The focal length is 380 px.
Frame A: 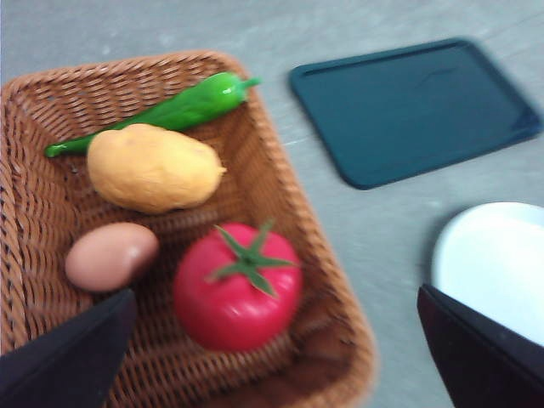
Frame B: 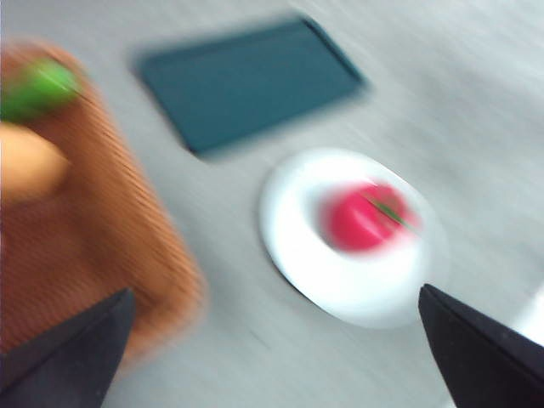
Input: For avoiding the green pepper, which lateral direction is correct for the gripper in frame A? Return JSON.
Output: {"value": "right"}
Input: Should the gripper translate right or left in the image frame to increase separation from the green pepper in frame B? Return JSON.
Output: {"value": "right"}
